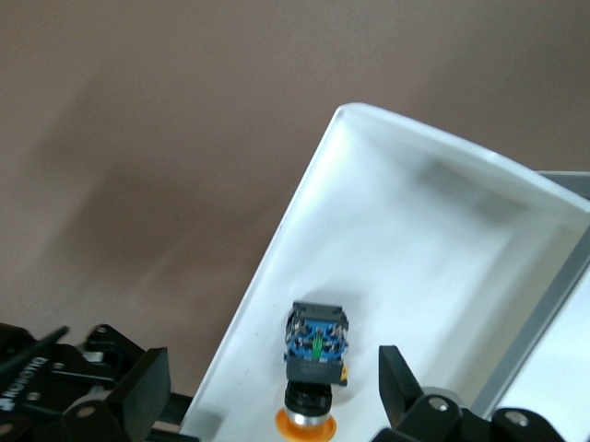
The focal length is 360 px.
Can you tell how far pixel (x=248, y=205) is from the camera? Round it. 17 in.
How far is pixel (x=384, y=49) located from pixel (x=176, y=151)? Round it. 10 in.
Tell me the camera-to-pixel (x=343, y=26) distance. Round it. 16 in.
